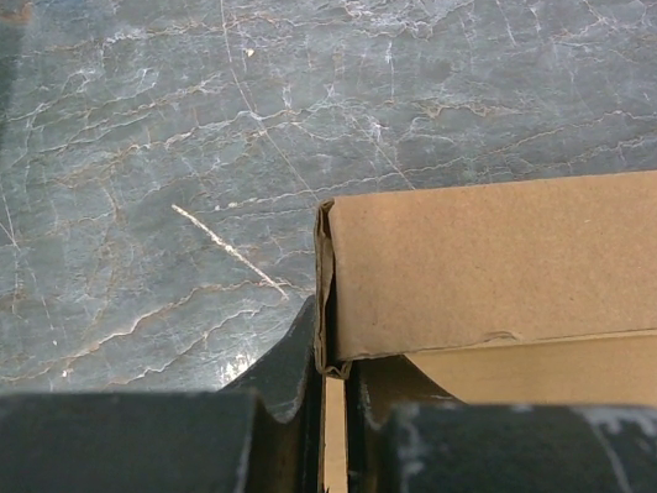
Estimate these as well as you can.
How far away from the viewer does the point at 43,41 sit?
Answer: ~25 cm.
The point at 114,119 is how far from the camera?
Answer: ~24 cm.
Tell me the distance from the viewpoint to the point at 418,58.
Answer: ~24 cm.
